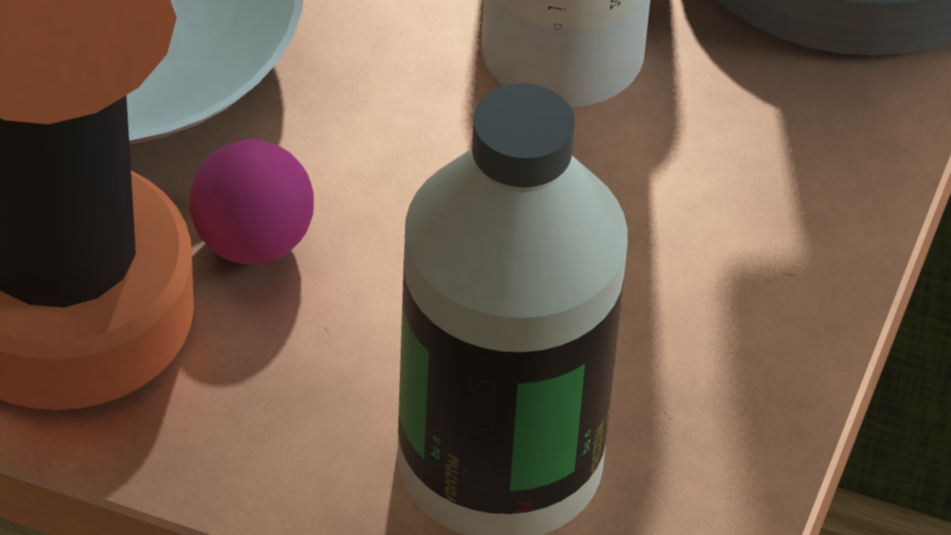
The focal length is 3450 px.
How far away does the bottle @ (510,324) sit from the point where this was shot? Round it. roughly 104 centimeters
Find the real distance, not the image one, between the bottle @ (510,324) and pixel (635,225). Round it. roughly 18 centimeters
How far does pixel (608,248) lie from the point of view of this shot? Round it. roughly 105 centimeters
distance from camera to the ball @ (251,201)? Round it. roughly 116 centimeters
What's the spatial distance between pixel (12,97) and the ball @ (251,201)? Round it. roughly 15 centimeters
How distant is pixel (565,60) from pixel (926,516)? Round it. roughly 109 centimeters
Does the camera see pixel (12,97) from a shorter distance than pixel (635,225)? Write 1 for yes and 0 for no. 1
